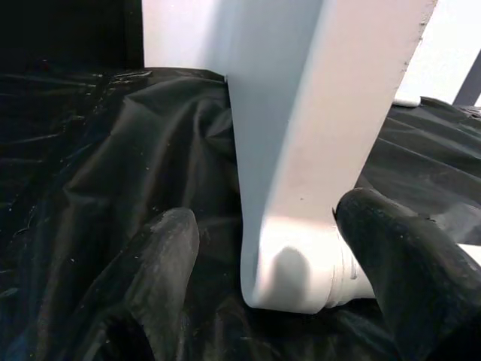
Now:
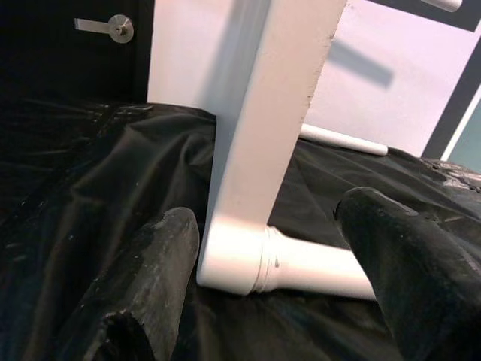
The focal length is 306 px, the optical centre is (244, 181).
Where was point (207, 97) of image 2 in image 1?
[212, 55]
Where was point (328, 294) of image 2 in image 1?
hidden
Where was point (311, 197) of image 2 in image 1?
hidden
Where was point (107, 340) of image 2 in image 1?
on the gripper
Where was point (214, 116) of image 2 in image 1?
[222, 77]
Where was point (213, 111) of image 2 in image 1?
[221, 71]
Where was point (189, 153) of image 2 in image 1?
[203, 124]
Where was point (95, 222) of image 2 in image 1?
[102, 230]
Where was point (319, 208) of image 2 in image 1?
[365, 179]
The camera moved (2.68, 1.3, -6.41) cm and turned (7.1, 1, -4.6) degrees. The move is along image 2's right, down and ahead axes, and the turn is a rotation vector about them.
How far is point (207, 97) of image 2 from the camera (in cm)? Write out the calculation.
Match in image 1: (212, 55)
Lens distortion: small
With the camera's turn undone = (212, 55) rotated by (-7.1, -1, 4.6) degrees = (216, 95)
Parallax in x = 216 − 207 = 9 px, too small to triangulate
Estimated depth ≈ 73.2 cm
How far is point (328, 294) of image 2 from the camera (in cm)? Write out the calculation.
Match in image 1: hidden, so can't triangulate
Estimated depth ≈ 24.3 cm
